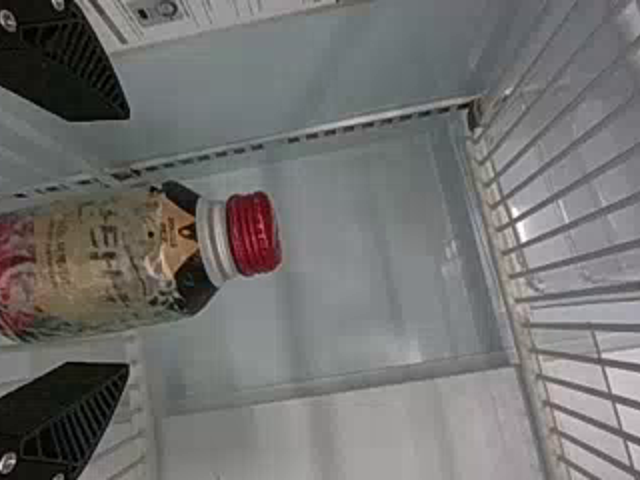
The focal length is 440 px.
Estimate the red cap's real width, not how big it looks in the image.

2 centimetres

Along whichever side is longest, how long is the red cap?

3 centimetres

